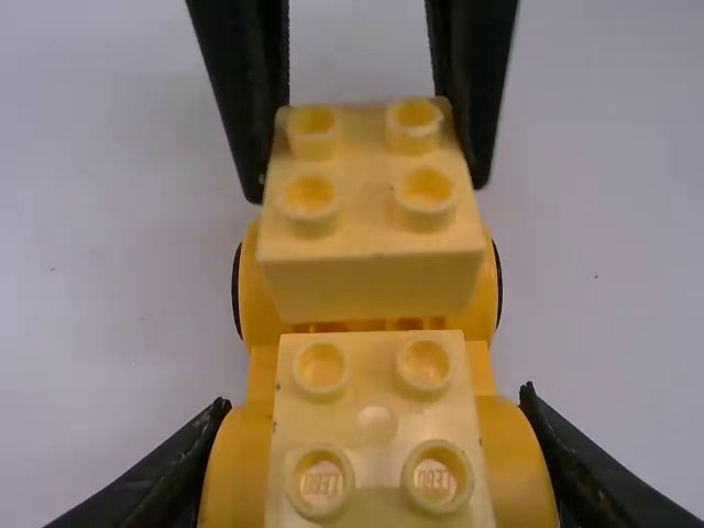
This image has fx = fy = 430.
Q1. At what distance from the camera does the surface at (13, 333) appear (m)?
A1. 0.118 m

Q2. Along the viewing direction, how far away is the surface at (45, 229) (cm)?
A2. 13.9 cm

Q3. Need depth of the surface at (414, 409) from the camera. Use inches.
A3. 2.8 in

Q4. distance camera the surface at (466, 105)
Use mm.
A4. 70 mm

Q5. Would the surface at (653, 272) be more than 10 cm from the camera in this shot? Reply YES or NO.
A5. YES

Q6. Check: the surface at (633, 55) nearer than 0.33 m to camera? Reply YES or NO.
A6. YES

